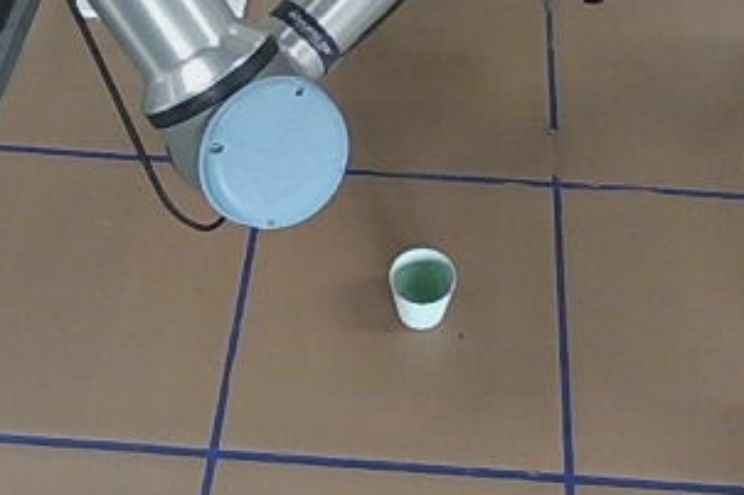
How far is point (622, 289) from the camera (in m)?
1.147
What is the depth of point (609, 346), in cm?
110.1
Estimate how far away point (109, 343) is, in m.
1.101
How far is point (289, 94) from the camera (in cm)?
65.9
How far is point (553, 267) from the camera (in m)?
1.163
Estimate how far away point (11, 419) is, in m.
1.048
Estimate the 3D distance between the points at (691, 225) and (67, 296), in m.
0.808
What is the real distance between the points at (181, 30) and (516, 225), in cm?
65.6
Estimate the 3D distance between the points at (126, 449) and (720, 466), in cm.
66.6
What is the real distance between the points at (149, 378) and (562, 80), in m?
0.720
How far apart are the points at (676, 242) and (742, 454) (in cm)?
28.3
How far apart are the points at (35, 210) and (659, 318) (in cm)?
81.9
